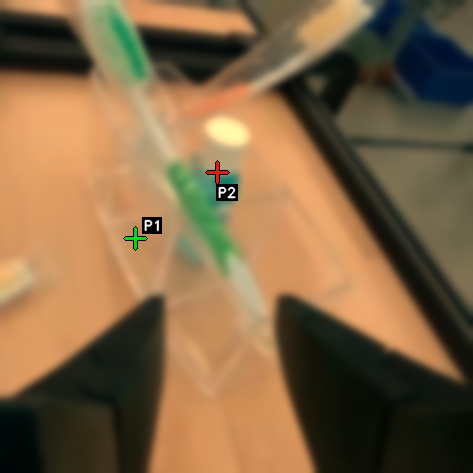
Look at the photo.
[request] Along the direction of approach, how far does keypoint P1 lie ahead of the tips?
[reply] 16.1 cm
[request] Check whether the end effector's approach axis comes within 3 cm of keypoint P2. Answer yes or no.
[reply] yes
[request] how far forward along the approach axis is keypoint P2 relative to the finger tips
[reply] 11.4 cm
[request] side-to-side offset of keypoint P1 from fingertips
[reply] 3.9 cm to the left
